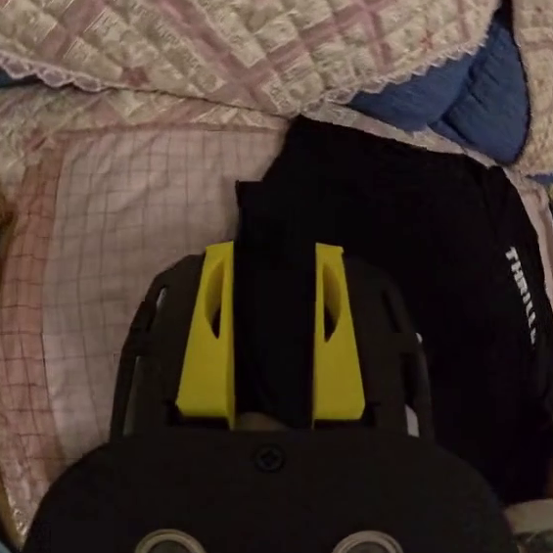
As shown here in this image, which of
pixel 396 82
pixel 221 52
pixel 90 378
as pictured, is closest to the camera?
pixel 90 378

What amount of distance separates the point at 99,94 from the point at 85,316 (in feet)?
1.064

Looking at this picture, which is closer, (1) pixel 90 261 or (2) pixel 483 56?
(1) pixel 90 261

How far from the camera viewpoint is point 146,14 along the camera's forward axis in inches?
7.72

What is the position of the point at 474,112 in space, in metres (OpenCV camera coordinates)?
(0.560, -0.440, 0.559)

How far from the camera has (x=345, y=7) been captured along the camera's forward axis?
24.4 centimetres

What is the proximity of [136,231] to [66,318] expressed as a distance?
12.0cm

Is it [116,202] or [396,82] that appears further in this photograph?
[396,82]

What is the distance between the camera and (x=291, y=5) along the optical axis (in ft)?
0.763

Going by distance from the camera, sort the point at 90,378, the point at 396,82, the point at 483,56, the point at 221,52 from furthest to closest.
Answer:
the point at 483,56
the point at 396,82
the point at 221,52
the point at 90,378

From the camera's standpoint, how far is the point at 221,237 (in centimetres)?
31.6

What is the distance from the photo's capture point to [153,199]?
0.969 feet

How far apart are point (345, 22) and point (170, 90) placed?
10.51 inches

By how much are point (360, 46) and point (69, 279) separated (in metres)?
0.482

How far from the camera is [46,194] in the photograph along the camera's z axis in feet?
0.795

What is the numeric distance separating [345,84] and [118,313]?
1.466 ft

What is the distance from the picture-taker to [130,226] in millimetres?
277

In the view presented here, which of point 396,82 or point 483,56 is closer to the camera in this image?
point 396,82

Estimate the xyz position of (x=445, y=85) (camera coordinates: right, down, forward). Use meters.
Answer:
(0.370, -0.397, 0.431)

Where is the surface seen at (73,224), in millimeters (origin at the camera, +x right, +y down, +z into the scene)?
(-224, -52, 250)

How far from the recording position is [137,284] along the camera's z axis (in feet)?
0.870

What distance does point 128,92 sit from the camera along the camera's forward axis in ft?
1.051

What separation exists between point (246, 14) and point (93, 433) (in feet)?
1.600
